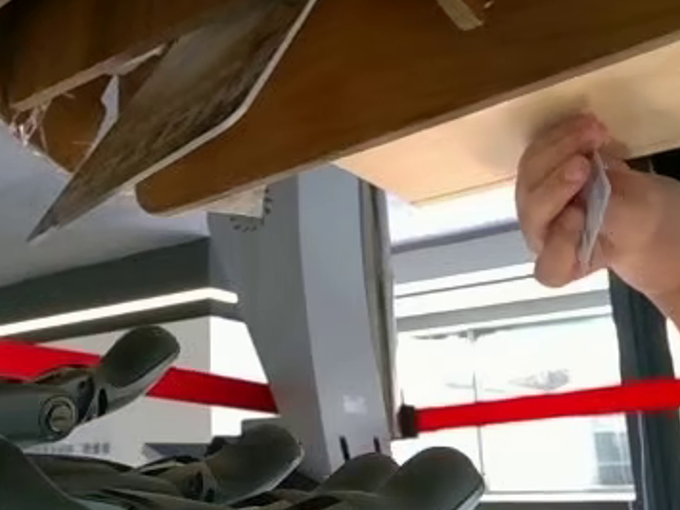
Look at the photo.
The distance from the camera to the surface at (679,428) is 3.30 m.
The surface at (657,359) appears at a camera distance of 3.46 m.
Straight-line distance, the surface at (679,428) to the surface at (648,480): 0.23 m.
